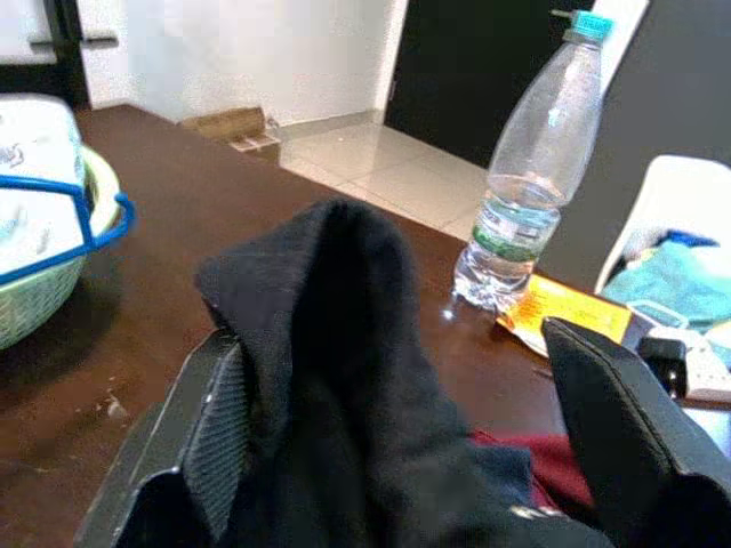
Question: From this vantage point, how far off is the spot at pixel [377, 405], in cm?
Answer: 11.1 cm

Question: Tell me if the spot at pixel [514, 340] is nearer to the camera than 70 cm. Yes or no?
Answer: yes

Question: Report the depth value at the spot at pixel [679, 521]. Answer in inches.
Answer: 2.6 in

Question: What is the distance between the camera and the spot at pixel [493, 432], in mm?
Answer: 318 mm

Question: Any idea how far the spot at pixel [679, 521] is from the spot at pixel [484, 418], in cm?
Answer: 27.1 cm

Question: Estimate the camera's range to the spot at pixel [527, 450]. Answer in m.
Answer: 0.128 m

